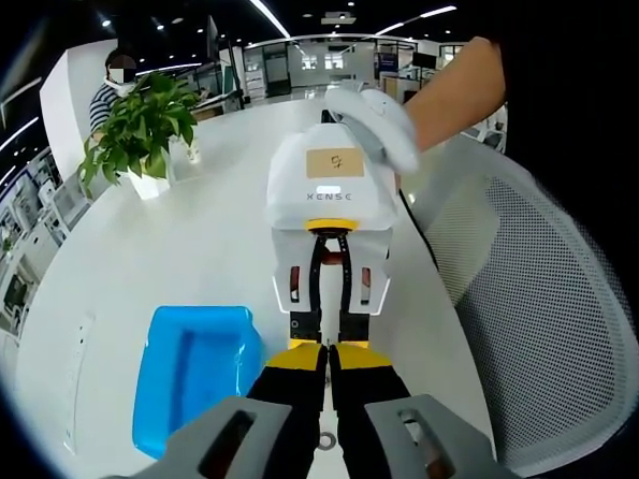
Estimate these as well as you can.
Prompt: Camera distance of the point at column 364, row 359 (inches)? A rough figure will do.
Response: 3 inches or so.

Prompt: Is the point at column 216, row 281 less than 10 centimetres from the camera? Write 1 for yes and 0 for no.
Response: 0

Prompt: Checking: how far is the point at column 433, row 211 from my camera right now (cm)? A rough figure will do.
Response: Close to 33 centimetres.

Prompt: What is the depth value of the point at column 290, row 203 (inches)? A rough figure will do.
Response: Depth: 4 inches.

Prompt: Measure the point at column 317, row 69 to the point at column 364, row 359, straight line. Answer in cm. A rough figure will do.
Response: The distance is about 632 centimetres.

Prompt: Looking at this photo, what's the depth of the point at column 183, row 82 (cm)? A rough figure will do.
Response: 40 centimetres, roughly.

